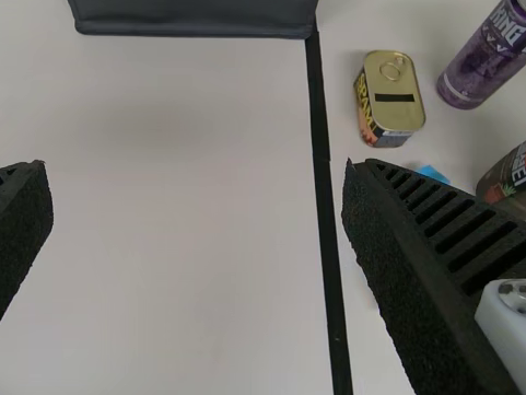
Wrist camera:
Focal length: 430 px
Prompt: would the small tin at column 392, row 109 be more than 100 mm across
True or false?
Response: False.

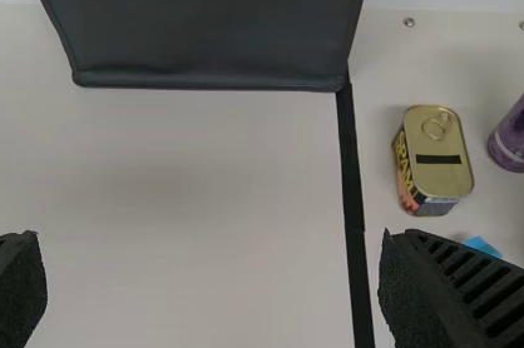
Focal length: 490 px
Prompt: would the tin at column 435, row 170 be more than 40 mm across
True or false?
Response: True.

